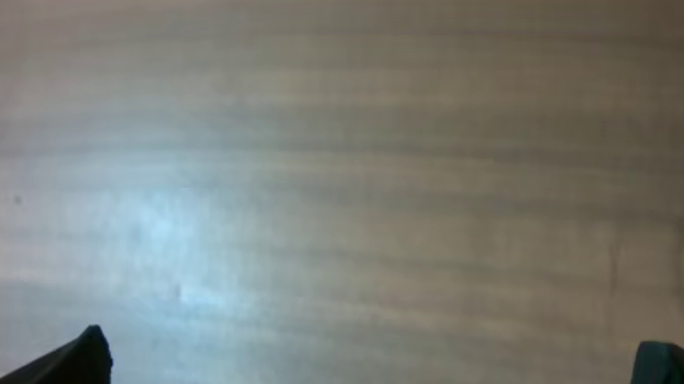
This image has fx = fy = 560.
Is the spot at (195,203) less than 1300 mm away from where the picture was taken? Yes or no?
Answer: Yes.
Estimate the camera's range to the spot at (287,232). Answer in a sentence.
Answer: It's roughly 516 mm from the lens.
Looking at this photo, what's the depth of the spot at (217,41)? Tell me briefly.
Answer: Around 620 mm.
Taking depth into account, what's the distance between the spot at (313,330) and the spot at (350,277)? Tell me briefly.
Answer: roughly 54 mm
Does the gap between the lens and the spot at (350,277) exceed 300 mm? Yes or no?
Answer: Yes.
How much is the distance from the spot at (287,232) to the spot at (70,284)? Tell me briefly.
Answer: Close to 227 mm.
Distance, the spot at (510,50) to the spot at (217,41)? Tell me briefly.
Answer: Best guess: 320 mm.
